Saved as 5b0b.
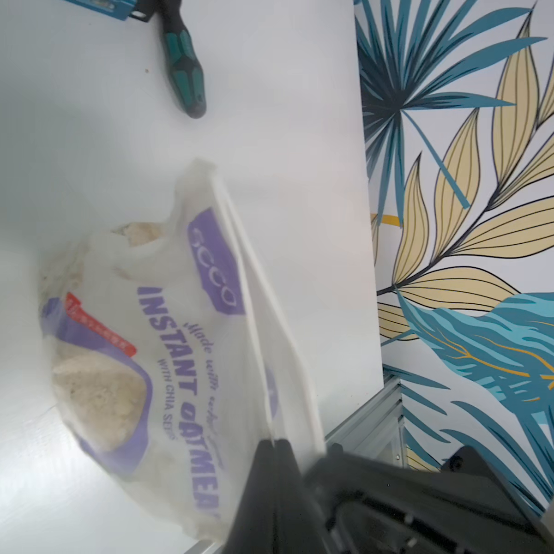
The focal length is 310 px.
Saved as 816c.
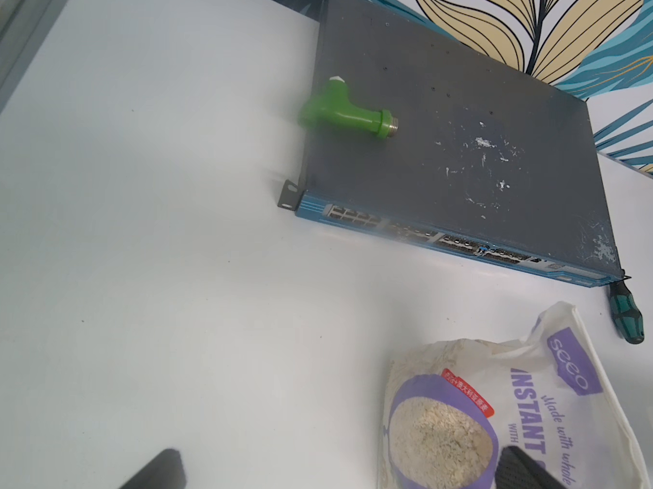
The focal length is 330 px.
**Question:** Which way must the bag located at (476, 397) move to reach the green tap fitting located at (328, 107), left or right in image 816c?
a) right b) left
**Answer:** b) left

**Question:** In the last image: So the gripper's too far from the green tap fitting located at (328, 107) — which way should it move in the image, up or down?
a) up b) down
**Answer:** a) up

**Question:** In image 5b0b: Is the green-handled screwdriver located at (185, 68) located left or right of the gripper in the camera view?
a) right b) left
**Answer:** b) left

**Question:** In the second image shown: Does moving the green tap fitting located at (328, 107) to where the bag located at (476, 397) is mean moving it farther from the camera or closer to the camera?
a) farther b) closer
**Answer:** b) closer

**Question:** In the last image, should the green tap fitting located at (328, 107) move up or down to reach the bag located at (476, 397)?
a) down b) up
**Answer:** a) down

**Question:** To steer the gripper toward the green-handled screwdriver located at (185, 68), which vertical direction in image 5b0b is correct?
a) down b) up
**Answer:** b) up

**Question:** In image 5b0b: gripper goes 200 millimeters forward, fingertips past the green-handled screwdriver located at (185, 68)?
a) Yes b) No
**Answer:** b) No

